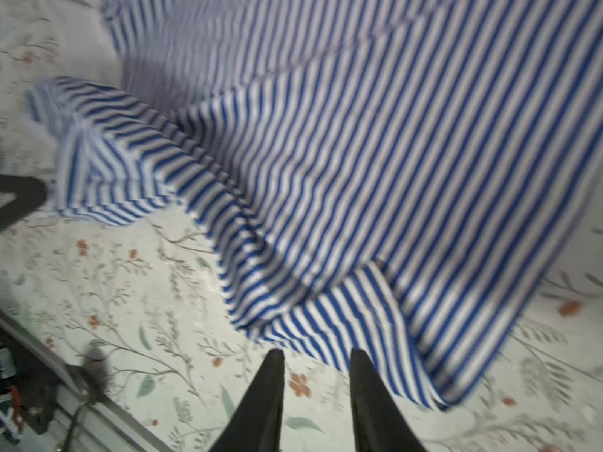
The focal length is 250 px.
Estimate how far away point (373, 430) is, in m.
0.061
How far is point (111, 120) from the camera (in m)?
0.180
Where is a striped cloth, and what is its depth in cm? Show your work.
Position in the image: (378, 145)
Edges: (56, 203), (584, 203)
Apparent span = 584 − 56 = 528 px
Physical span ≈ 34.6 cm
Distance from the camera = focal length × physical span / apparent span = 250 × 34.6 / 528 = 16.4 cm
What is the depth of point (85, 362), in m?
0.287
